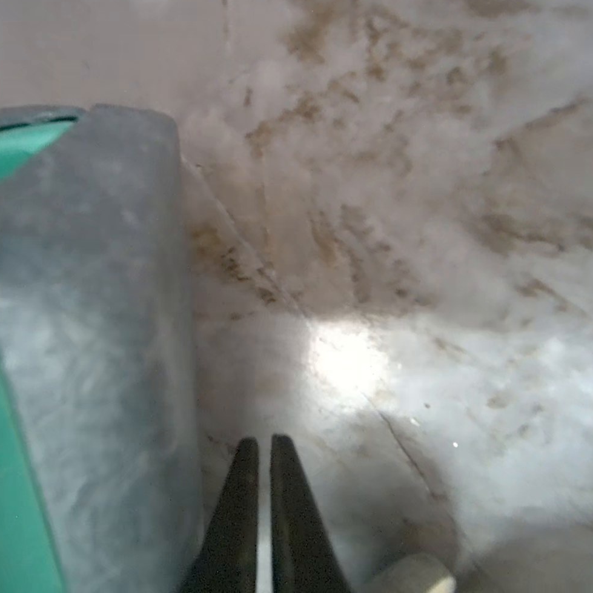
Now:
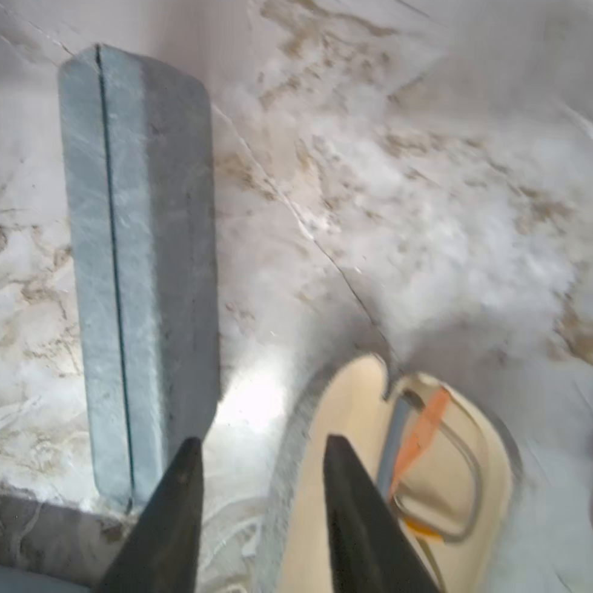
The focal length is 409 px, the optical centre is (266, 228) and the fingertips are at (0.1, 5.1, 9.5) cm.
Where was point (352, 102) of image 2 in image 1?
[420, 148]
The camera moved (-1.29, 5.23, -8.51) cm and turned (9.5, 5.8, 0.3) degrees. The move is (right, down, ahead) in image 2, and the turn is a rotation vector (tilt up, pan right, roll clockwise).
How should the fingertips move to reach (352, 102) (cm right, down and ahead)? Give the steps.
Match in image 1: (420, 148)
Lens distortion: small
Corrected for the turn = (420, 148) rotated by (-9.5, -5.8, -0.3) degrees = (372, 218)
Disparity in y = 218 − 102 = 116 px
Pixels from centre = 218 − 228 = -10 px
Depth = (focal length × move down − pixels from centre × move ahead) ÷ disparity = (409 × 5.23 − (-10) × (-8.51)) ÷ 116 = (2139.07 − 85.1) ÷ 116 = 2053.97 ÷ 116 = 17.7 cm
Right of the camera ≈ 3.7 cm
Down from the camera ≈ -5.1 cm
From the fingertips = (right, down, depth) − fingertips = (3.7, -5.1, 17.7) − (0.1, 5.1, 9.5) = (3.6, -10.2, 8.2) cm
If I closed now, would that point be between the fingertips? no
